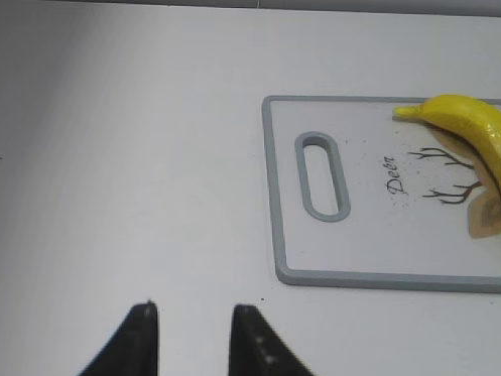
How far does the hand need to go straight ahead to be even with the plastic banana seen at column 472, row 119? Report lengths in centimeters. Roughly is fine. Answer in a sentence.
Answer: In the pointing direction, the distance still to close between the jaws and the plastic banana seen at column 472, row 119 is 36 cm.
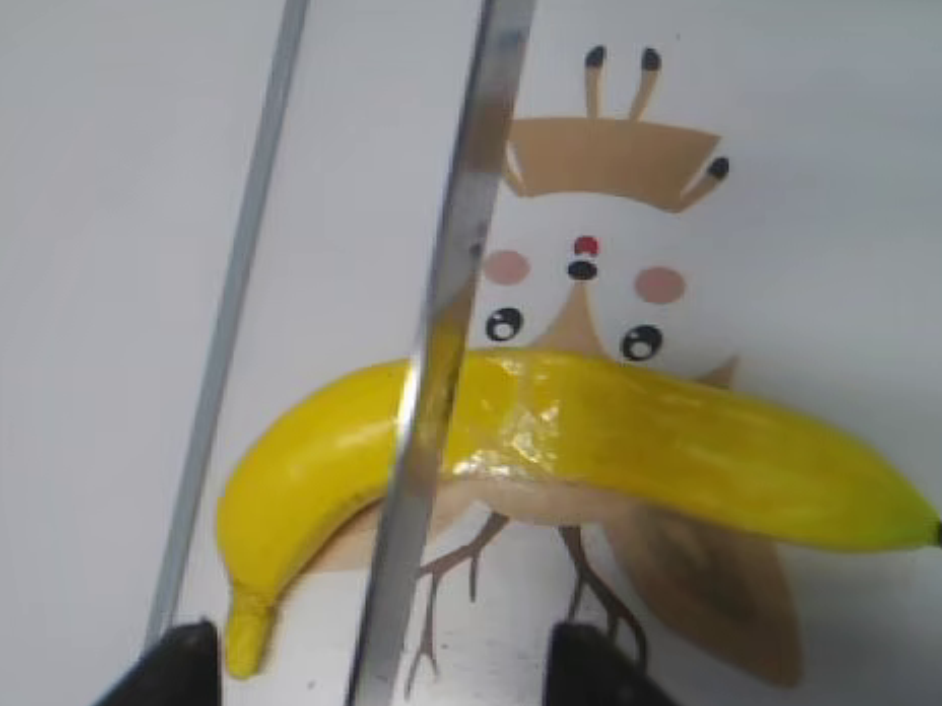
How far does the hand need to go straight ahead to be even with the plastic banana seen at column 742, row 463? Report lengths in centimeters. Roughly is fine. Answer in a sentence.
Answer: In the pointing direction, the distance still to close between the jaws and the plastic banana seen at column 742, row 463 is 12 cm.
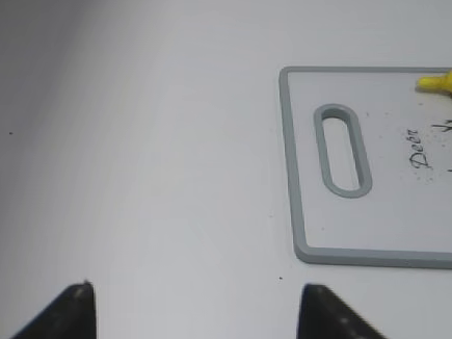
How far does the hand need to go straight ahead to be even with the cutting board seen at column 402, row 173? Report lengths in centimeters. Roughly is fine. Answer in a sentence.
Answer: In the pointing direction, the distance still to close between the jaws and the cutting board seen at column 402, row 173 is 31 cm.
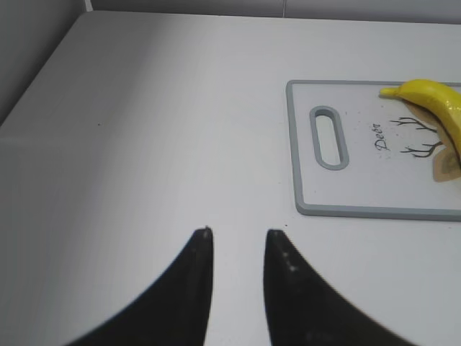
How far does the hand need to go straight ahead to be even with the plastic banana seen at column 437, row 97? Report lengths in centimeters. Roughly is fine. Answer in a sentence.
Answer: In the pointing direction, the distance still to close between the jaws and the plastic banana seen at column 437, row 97 is 36 cm.
